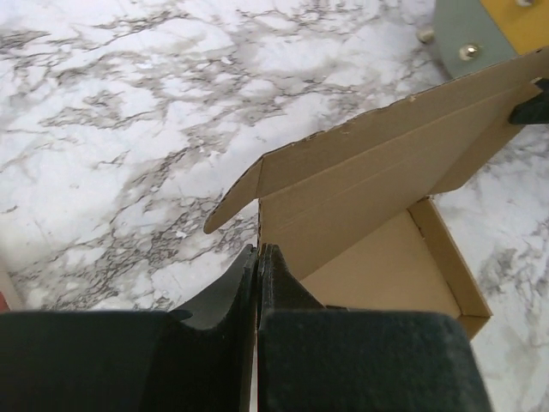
From the lens, the spot at pixel (463, 62) is about 44 cm away.
The 3D distance between the spot at pixel (138, 304) and the spot at pixel (112, 241) comes to 5 cm.
The spot at pixel (54, 222) is at a depth of 26 cm.
The range from the camera to the spot at pixel (309, 174) is 15 cm.
